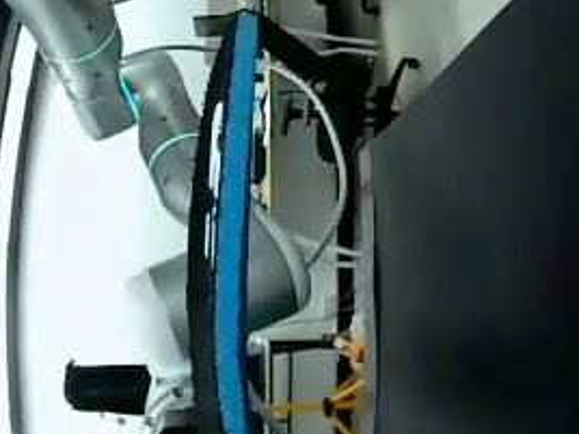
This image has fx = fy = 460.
depth order point column 199, row 20 vs point column 461, row 268 - farther	point column 199, row 20
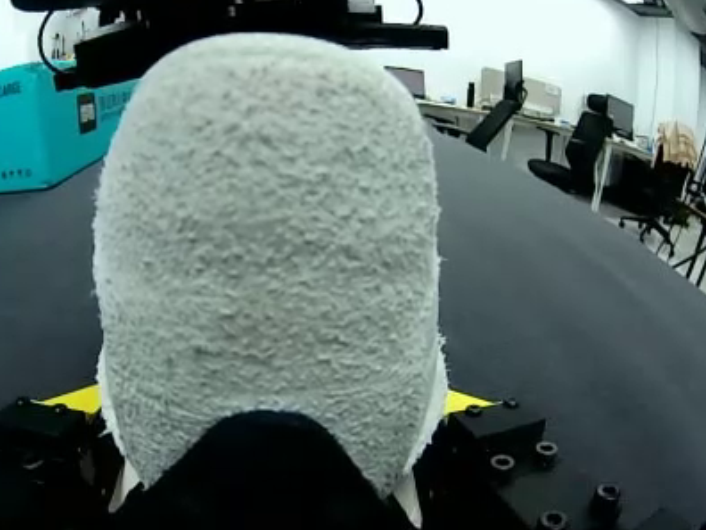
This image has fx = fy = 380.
depth order point column 523, row 31 vs point column 277, row 361 - farther	point column 523, row 31
